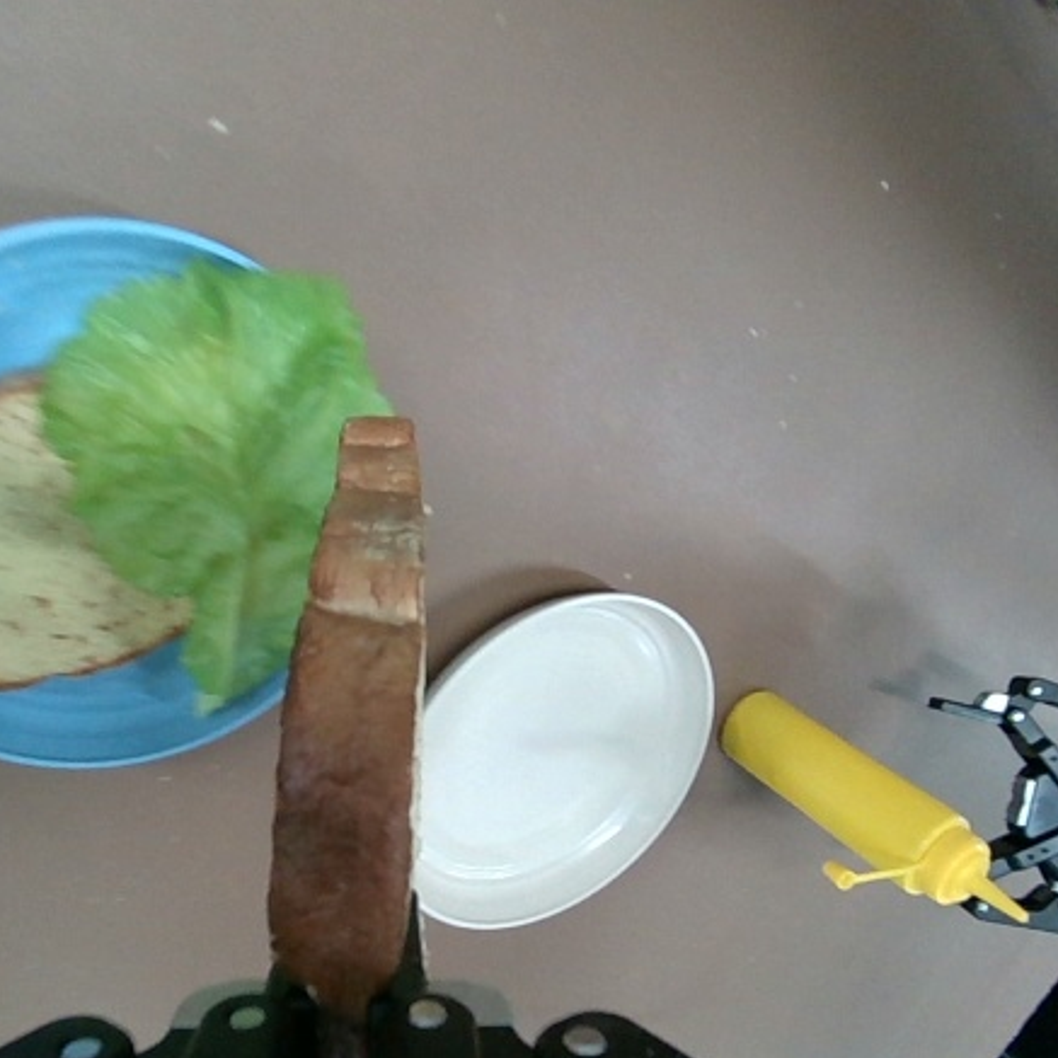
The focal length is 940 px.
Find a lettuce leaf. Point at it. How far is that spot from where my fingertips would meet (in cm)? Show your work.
Where the fingertips would meet: pixel (355, 943), depth ≈ 16.4 cm
Lettuce leaf: pixel (204, 391), depth ≈ 29.5 cm
Forward = object depth − fingertip depth = 29.5 − 16.4 = 13.1 cm
Right of the fingertips ≈ -5.6 cm
Down from the fingertips ≈ -12.5 cm
Distance = √(forward² + right² + down²) = √(13.1² + (-5.6)² + (-12.5)²) = 19.0 cm
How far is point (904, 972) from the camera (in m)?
0.881
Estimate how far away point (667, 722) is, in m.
0.539
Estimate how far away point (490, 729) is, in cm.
48.8
